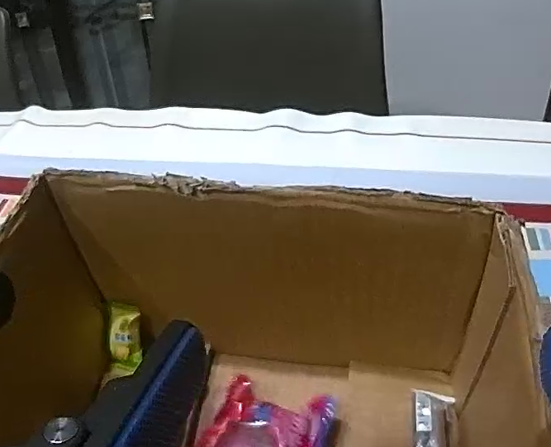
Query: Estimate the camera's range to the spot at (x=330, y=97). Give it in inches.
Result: About 30.6 in.
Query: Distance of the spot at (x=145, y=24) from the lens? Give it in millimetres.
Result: About 1470 mm.
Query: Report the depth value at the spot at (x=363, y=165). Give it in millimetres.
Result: About 485 mm.
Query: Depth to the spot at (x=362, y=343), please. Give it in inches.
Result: About 11.4 in.
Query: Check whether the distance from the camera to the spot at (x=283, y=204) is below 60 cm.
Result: Yes.
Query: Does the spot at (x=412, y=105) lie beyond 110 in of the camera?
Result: No.
